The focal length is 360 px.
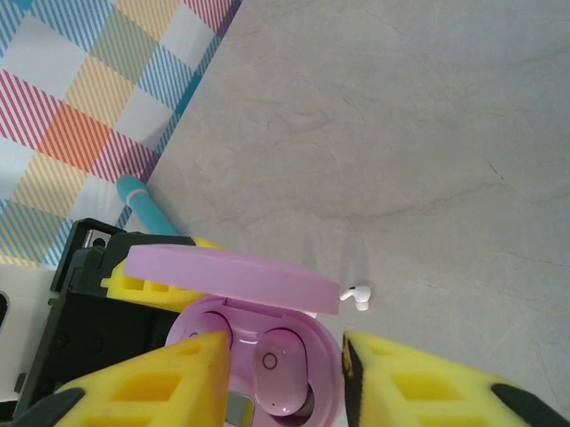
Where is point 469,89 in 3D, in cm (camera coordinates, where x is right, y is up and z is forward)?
(18.0, 12.1, 35.3)

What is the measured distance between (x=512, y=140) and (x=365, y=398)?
32.0 centimetres

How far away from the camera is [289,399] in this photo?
92 millimetres

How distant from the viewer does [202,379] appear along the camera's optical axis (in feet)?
0.22

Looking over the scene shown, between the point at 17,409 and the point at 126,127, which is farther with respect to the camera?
the point at 126,127

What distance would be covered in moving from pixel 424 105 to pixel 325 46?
18.7 centimetres

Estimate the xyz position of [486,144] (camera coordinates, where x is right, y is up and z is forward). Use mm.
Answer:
(181, 63, 326)

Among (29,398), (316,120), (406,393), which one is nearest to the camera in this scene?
(406,393)

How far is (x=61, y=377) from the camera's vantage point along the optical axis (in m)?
0.14

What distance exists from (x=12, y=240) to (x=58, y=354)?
0.56 meters

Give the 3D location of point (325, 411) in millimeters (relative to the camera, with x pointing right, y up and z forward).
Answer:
(10, -51, 93)

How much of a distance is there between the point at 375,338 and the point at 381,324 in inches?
10.29

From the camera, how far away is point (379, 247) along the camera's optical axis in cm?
35.2

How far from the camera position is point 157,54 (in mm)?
643

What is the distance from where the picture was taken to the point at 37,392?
0.13 meters

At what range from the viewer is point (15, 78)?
1.674 feet

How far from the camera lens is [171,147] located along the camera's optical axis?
0.63m

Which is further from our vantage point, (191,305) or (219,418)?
(191,305)

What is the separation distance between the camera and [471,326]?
28.6 centimetres

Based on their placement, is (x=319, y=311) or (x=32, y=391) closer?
(x=319, y=311)

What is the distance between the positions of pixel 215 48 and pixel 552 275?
0.68 metres

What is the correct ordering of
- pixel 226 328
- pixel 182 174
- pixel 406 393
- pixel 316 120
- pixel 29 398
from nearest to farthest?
1. pixel 406 393
2. pixel 226 328
3. pixel 29 398
4. pixel 316 120
5. pixel 182 174

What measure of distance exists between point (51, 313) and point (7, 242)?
0.55 m
